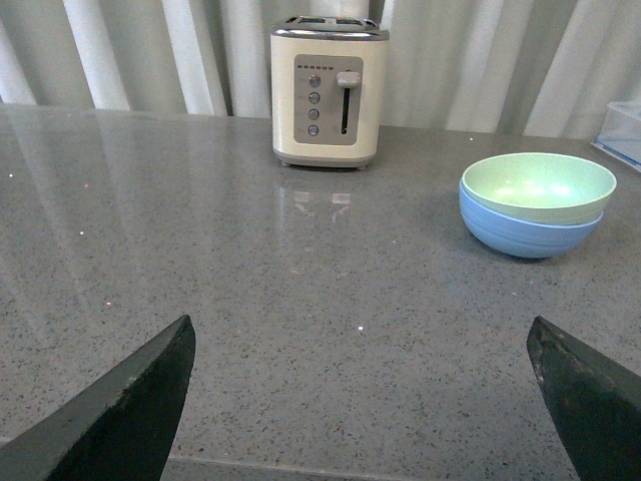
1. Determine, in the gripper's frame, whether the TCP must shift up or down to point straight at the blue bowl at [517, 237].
down
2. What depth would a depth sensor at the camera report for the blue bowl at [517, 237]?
36.7 centimetres
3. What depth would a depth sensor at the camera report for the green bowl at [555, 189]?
43.2 centimetres
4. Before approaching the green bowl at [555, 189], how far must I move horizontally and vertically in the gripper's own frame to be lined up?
24.8 centimetres to the right; 9.3 centimetres down
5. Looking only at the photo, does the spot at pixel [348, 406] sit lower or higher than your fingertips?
lower
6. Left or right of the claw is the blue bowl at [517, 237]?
right
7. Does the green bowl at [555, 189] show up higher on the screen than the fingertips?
yes
